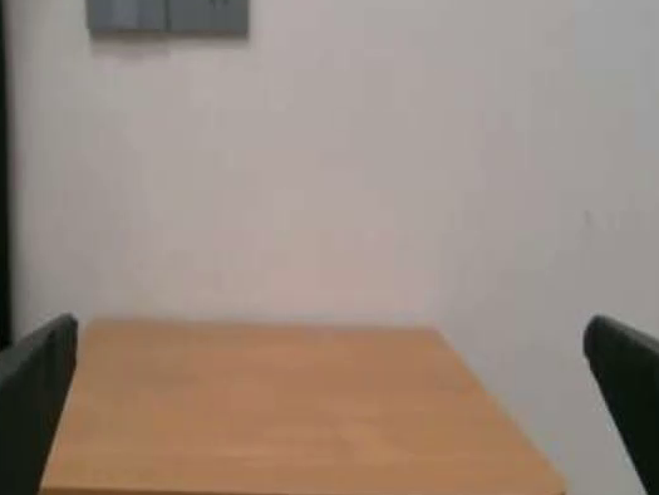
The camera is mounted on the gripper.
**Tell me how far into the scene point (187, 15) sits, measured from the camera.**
66.3 centimeters.

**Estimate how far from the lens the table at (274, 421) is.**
46.3 centimeters.

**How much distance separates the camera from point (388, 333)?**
70.3 centimeters.

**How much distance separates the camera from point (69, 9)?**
65.0 centimeters.

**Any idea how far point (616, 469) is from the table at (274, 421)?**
52.0 centimeters.

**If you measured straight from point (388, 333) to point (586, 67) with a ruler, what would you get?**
30.9 centimeters.

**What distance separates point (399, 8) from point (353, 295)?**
24.1 centimeters.

